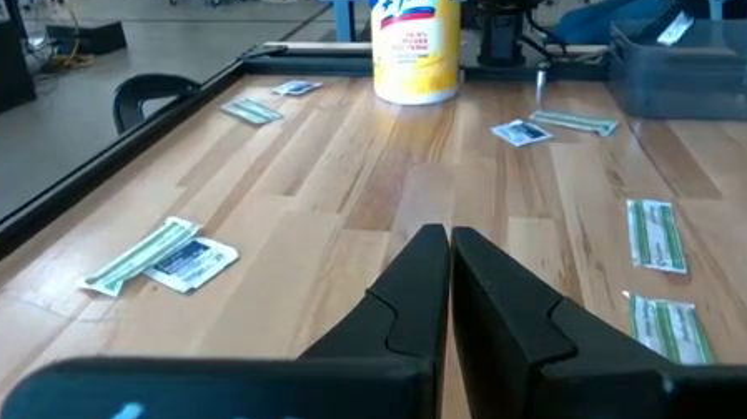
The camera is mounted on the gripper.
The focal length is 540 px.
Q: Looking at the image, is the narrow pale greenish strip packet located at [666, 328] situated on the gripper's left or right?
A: right
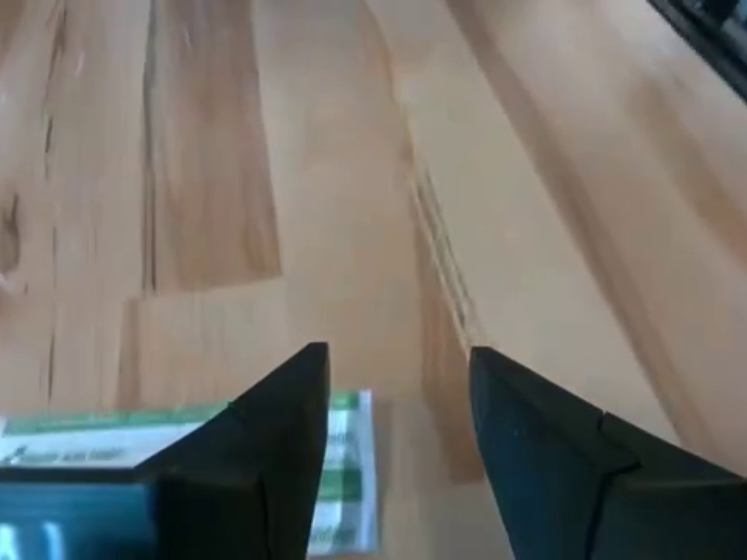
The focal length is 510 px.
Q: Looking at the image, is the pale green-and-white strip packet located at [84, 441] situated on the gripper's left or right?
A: left
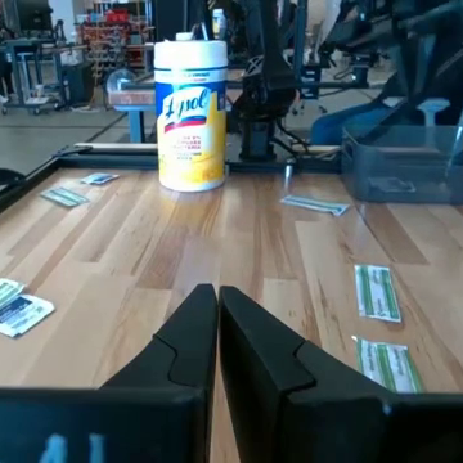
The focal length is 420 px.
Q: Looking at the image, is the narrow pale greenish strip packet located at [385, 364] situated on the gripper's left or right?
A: right
